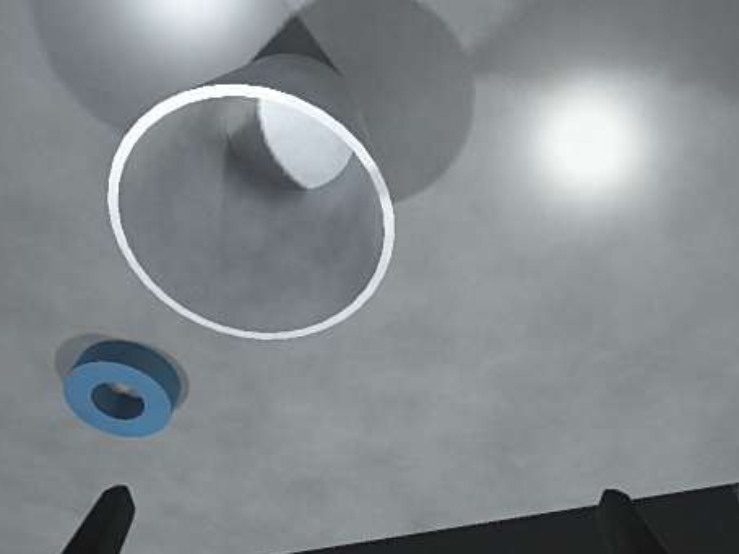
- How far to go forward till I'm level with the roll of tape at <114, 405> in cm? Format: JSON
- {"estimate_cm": 20}
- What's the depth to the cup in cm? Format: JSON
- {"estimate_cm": 26}
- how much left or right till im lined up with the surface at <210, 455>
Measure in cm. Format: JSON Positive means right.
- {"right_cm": -11}
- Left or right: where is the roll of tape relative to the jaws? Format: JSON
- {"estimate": "left"}
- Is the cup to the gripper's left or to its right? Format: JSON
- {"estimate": "left"}
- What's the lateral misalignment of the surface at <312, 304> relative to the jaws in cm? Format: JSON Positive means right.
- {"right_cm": -2}
